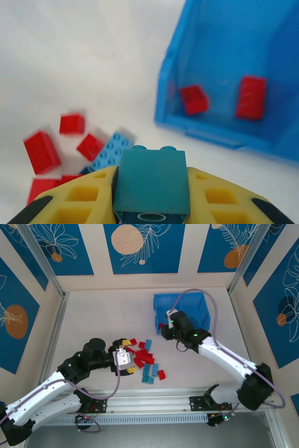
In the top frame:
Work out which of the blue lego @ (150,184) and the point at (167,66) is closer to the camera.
The blue lego @ (150,184).
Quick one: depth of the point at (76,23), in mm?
Around 404 mm.
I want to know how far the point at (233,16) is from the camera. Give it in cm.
Somewhere near 30.8 cm.
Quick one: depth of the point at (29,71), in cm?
Maybe 37.3 cm.
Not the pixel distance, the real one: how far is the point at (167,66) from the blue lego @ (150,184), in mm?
The distance is about 151 mm.
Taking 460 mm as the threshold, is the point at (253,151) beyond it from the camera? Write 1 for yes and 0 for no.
0
